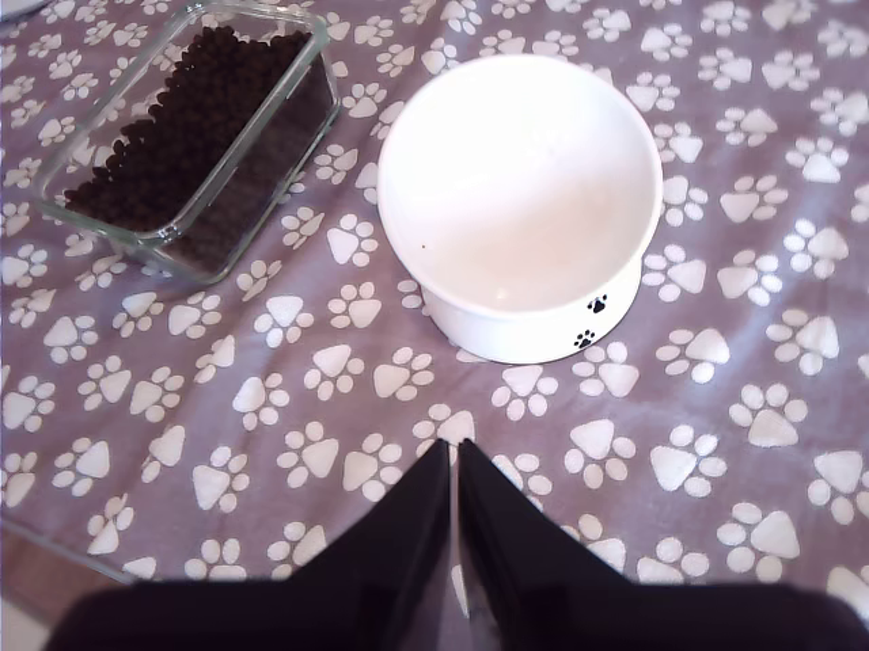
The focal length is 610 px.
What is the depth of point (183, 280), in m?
0.385
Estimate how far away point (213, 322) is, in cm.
36.9
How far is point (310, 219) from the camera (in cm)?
39.4
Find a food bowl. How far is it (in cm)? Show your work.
Position in the image: (520, 182)
Opposite edges: (454, 69), (602, 335)
Size in pixels = √((602 − 454)² + (335 − 69)²) = 304 px
Actual size ≈ 15.0 cm
Distance = focal length × actual size / size in pixels = 610 × 15.0 / 304 = 30.1 cm
